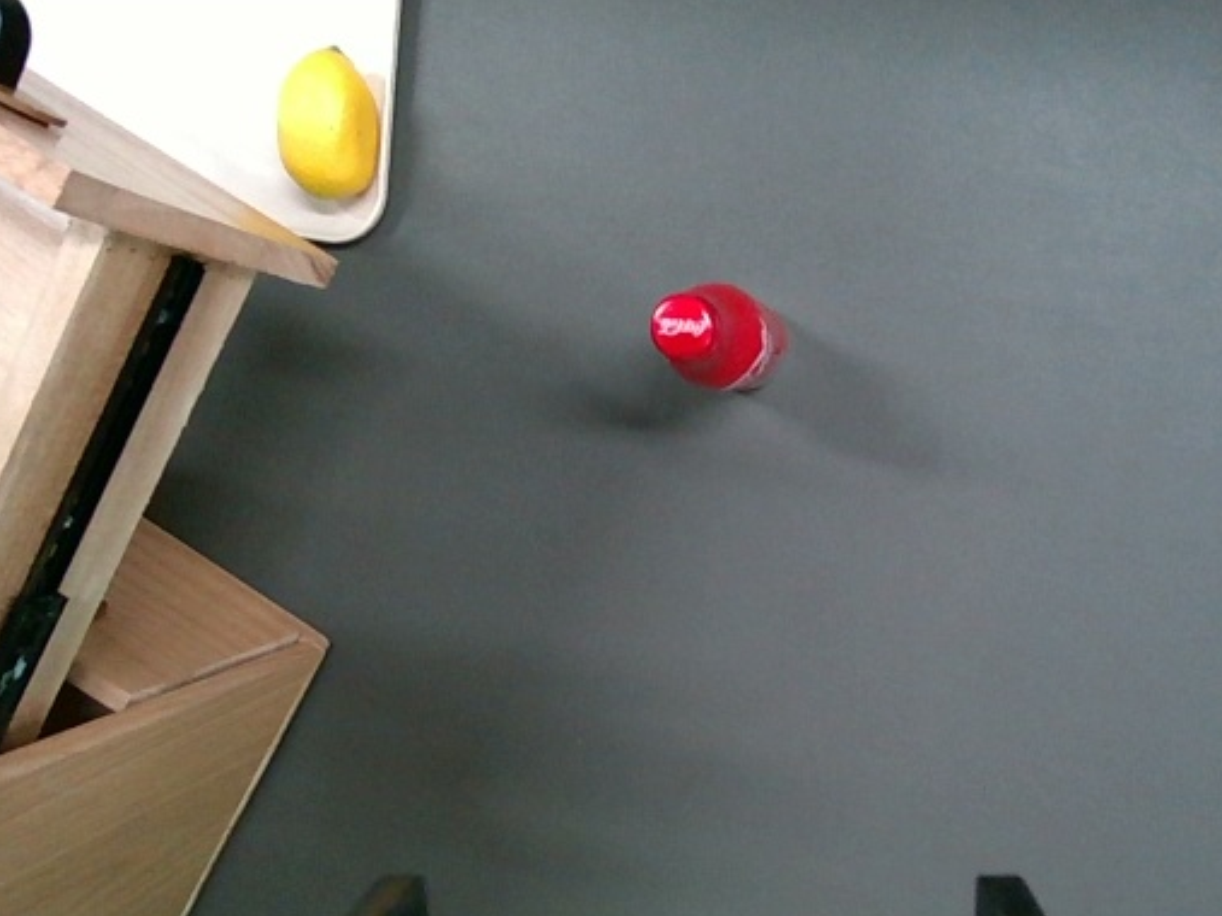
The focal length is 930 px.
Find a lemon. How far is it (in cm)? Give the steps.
Pixel: (329, 121)
Opposite edges: (330, 47), (330, 198)
Span in the image = 198 − 47 = 151 px
True span ≈ 8.3 cm
Distance = focal length × true span ÷ span in the image = 930 × 8.3 ÷ 151 = 51.1 cm
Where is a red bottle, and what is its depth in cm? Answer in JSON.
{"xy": [717, 336], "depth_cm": 39.1}
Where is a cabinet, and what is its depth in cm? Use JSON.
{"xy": [114, 791], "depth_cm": 48.5}
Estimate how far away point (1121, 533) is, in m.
0.57
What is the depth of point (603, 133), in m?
0.56
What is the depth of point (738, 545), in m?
0.60
